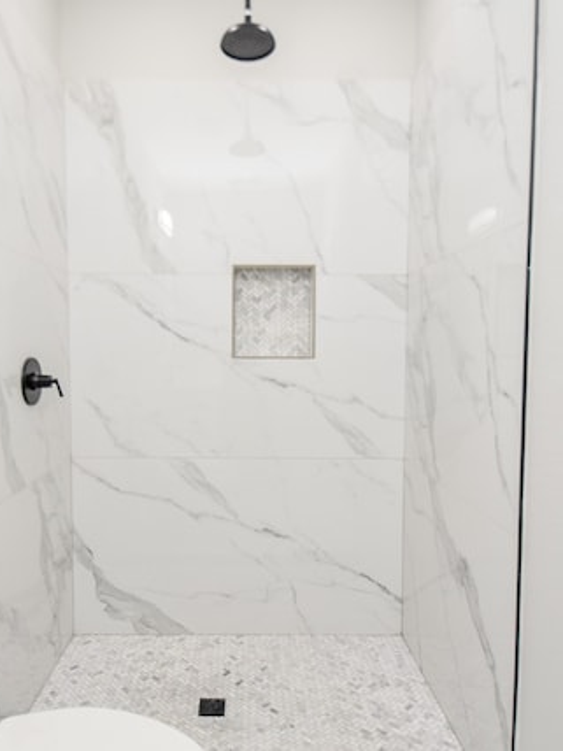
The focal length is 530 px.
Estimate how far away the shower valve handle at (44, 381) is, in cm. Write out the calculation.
Opposite edges: (31, 356), (31, 406)
Physical size: about 14.6 cm
Apparent size = 406 - 356 = 50 px
Distance = focal length * physical size / apparent size = 530 * 14.6 / 50 = 154.8 cm
